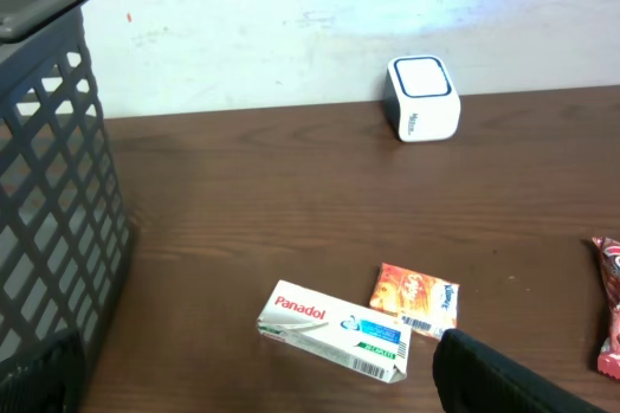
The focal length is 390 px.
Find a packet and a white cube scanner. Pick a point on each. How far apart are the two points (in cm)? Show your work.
Packet: pixel (617, 253), depth: about 36.8 cm
White cube scanner: pixel (419, 96), depth: about 54.1 cm
Difference in the image plane: about 23.7 cm
Depth difference = 54.1 - 36.8 = 17.3 cm
Distance = sqrt(difference in the image plane^2 + depth difference^2) = sqrt(23.7^2 + 17.3^2) = 29.3 cm
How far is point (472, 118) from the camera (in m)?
0.607
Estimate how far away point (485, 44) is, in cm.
61.0
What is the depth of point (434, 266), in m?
0.406
